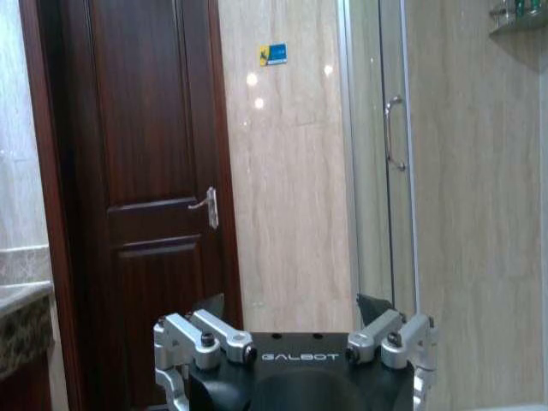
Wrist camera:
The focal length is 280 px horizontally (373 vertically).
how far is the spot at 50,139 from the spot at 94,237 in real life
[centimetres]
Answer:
37.8
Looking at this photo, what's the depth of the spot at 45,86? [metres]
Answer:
1.198
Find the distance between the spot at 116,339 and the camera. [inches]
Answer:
53.7
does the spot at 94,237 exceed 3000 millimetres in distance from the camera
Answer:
No.
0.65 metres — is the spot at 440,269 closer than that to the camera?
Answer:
No.
